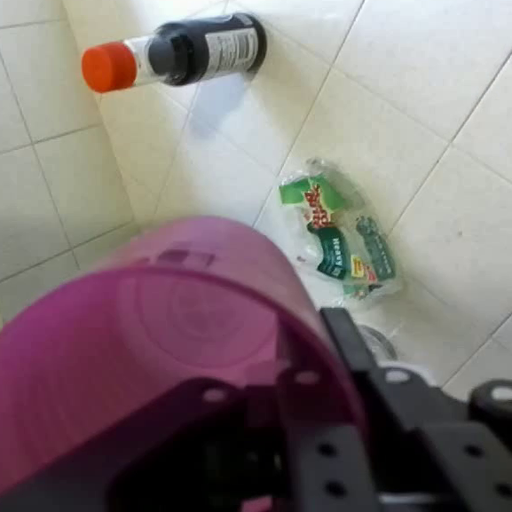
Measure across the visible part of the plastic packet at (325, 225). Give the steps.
True size ≈ 12.9 cm
Opposite edges: (292, 173), (374, 301)
Apparent size = √((374 − 292)² + (301 − 173)²) = 152 px
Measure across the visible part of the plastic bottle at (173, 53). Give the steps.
True size ≈ 4.3 cm
Opposite edges: (168, 23), (180, 85)
Apparent size = √((180 − 168)² + (85 − 23)²) = 63 px
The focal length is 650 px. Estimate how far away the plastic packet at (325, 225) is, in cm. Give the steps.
Depth = focal length × true size / apparent size = 650 × 12.9 / 152 = 55.2 cm
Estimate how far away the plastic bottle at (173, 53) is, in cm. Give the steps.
Depth = focal length × true size / apparent size = 650 × 4.3 / 63 = 44.4 cm
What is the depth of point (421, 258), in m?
0.512
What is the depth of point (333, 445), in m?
0.099
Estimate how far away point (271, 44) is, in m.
0.528
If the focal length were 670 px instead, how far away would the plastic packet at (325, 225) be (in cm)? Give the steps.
Depth = focal length × true size / apparent size = 670 × 12.9 / 152 = 56.9 cm
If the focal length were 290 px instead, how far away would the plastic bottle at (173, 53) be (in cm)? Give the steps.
Depth = focal length × true size / apparent size = 290 × 4.3 / 63 = 19.8 cm
